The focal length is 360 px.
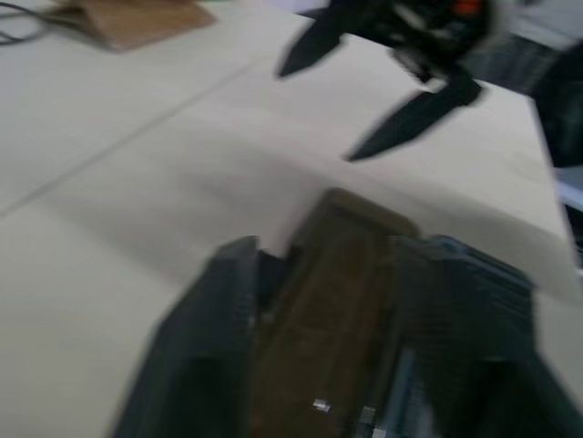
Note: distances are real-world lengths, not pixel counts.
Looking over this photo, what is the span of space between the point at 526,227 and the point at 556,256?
3.6 cm

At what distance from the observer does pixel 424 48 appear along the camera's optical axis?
209 mm

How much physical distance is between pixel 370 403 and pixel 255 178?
183mm

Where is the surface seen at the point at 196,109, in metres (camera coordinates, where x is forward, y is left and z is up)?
(0.357, 0.094, 0.113)

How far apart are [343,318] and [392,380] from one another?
0.042 meters

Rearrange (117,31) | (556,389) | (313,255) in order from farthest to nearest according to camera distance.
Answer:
(117,31) → (313,255) → (556,389)

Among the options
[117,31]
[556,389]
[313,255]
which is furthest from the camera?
[117,31]

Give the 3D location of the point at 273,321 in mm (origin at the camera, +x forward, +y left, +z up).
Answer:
(203, 10, -56)

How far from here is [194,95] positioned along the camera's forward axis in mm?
376

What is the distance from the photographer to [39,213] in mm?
223

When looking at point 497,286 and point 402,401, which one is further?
point 497,286

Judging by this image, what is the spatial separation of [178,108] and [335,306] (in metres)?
0.253

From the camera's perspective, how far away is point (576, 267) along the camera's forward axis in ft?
0.994

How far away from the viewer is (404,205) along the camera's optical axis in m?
0.306

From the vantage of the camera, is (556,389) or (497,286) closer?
(556,389)

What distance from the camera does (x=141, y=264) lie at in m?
0.210

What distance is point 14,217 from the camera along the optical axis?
0.710 ft

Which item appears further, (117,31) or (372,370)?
(117,31)

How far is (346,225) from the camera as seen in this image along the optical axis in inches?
10.49

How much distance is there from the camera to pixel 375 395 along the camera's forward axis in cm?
18.4

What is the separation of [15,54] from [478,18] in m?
0.423

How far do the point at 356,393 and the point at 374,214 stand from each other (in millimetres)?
142

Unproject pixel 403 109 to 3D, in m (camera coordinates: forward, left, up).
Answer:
(0.195, -0.061, 0.062)
